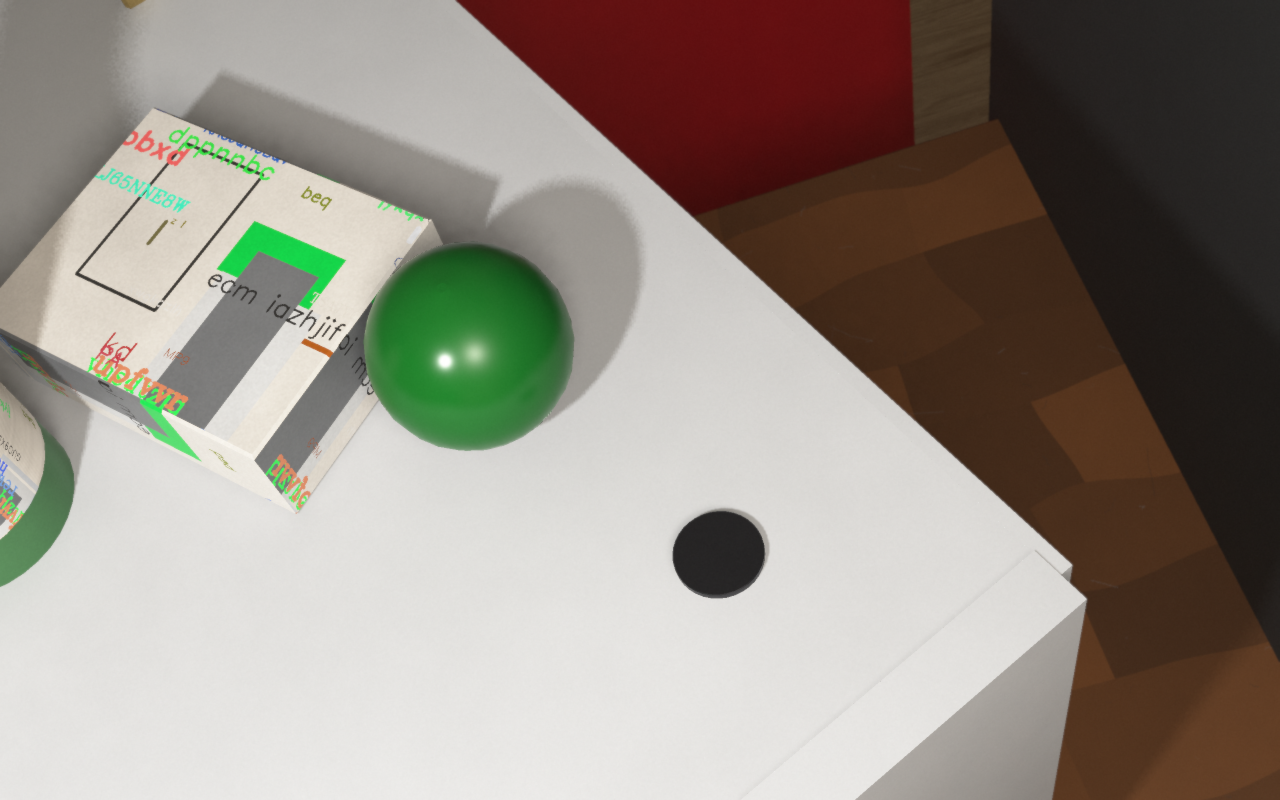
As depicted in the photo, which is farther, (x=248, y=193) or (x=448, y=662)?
(x=248, y=193)

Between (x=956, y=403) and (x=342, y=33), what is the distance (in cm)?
36.3

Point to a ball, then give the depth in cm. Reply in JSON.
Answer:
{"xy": [469, 346], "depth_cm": 33.8}

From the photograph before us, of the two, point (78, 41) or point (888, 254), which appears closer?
point (78, 41)

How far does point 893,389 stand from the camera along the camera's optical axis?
2.383 ft

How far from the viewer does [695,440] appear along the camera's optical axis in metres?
0.37

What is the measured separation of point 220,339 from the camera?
36.8 centimetres

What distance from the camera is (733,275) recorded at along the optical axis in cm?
38.7

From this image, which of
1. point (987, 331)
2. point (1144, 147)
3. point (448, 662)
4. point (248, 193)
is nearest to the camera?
point (448, 662)

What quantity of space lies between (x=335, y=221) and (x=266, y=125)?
7.2cm

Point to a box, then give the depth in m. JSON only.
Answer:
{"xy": [213, 303], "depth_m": 0.373}

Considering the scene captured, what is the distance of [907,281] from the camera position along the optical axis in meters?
0.75

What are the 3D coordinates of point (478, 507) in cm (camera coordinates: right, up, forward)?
(-3.7, -2.4, 36.7)

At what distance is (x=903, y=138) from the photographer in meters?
1.09

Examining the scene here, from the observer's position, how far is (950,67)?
1.80m

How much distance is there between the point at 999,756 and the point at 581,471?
11.7 cm

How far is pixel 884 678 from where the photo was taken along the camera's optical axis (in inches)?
13.02

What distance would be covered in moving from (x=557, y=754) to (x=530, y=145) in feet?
0.53

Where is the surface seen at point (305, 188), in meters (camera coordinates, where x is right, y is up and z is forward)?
(-0.080, 0.050, 0.386)
